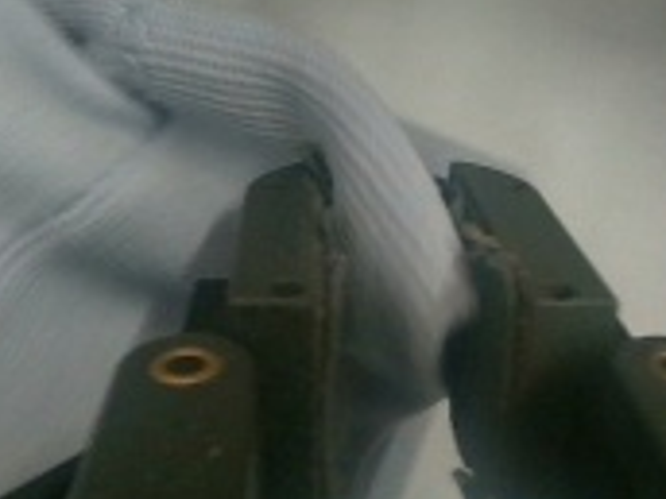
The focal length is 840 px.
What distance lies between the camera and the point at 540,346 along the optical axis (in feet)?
0.26

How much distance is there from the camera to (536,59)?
0.494 feet

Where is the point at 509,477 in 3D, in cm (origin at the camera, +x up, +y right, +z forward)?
(-2.2, 1.7, 8.3)

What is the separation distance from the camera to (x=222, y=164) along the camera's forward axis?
0.431 ft

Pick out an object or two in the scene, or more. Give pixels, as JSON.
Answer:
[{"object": "pale blue garment", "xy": [338, 152]}]

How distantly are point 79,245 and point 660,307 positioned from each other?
0.09 m

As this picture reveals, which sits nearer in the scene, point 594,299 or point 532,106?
point 594,299

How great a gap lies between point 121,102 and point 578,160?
7.8cm

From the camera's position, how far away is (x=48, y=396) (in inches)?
4.76

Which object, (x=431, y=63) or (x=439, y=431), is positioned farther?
(x=431, y=63)

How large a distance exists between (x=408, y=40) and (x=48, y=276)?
0.243 ft

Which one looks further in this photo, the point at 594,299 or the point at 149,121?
the point at 149,121

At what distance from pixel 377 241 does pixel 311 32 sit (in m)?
0.07

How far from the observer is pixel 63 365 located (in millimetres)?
123

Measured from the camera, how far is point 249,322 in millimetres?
79

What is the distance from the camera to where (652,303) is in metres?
0.14

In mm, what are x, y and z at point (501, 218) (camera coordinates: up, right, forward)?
(4, 19, 95)

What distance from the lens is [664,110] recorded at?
0.493ft
